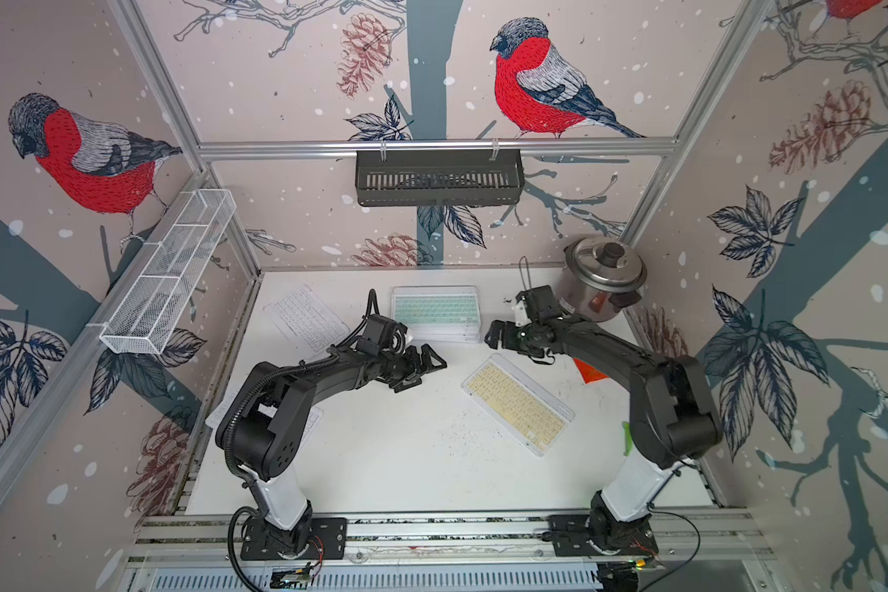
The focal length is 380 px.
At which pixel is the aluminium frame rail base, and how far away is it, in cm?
(731, 538), 76.1 cm
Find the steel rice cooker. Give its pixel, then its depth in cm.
(602, 266), 96.6 cm
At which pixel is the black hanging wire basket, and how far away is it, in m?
(417, 182), 1.067 m
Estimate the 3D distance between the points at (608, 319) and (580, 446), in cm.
38.0
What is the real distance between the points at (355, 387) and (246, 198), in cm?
70.6
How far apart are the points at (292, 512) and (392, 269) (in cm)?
79.9
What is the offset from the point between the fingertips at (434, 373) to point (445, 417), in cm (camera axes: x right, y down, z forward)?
2.8, 10.9, 0.6
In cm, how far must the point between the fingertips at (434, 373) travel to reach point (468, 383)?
11.7
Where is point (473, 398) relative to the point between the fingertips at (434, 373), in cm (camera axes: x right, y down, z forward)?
10.1, 7.1, 3.8
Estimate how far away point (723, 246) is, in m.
0.792
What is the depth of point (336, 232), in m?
1.184
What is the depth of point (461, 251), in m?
1.238
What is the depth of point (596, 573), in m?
0.714
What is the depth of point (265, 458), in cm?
47.1
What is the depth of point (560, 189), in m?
1.070
